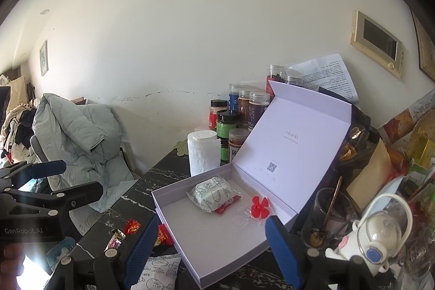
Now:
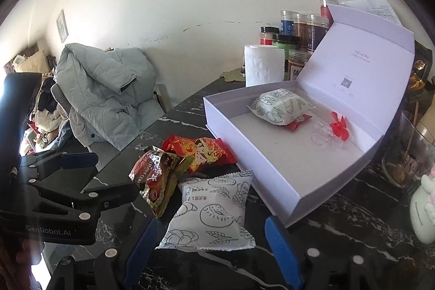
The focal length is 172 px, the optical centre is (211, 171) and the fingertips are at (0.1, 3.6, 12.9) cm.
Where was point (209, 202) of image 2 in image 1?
[150, 277]
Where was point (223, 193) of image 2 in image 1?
[159, 272]
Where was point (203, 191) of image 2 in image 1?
[148, 270]
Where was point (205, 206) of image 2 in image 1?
[149, 279]
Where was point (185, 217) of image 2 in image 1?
[139, 284]
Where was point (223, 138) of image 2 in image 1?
[166, 224]
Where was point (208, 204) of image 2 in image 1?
[150, 278]
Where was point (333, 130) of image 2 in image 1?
[252, 213]
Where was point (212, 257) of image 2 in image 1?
out of view
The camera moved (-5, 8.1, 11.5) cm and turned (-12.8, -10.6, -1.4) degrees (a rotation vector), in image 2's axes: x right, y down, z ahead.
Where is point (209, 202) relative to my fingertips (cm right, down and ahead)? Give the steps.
In image 1: (150, 277)
Lens distortion: too large to triangulate
Estimated depth ≈ 14.3 cm
Right of the camera = (x - centre x) · depth / focal length = (209 - 211) · 14.3 / 172 = -0.2 cm
Down from the camera = (y - centre y) · depth / focal length = (202 - 171) · 14.3 / 172 = 2.6 cm
From the fingertips = (right, down, depth) - fingertips = (-0.2, 2.6, 14.3) - (0.1, 3.6, 12.9) = (-0.3, -1.0, 1.4) cm
Between the fingers? no
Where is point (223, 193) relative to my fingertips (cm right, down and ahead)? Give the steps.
In image 1: (159, 272)
Lens distortion: too large to triangulate
Estimated depth ≈ 15.4 cm
Right of the camera = (x - centre x) · depth / focal length = (223 - 211) · 15.4 / 172 = 1.1 cm
Down from the camera = (y - centre y) · depth / focal length = (193 - 171) · 15.4 / 172 = 2.0 cm
From the fingertips = (right, down, depth) - fingertips = (1.1, 2.0, 15.4) - (0.1, 3.6, 12.9) = (1.0, -1.6, 2.5) cm
Between the fingers? no
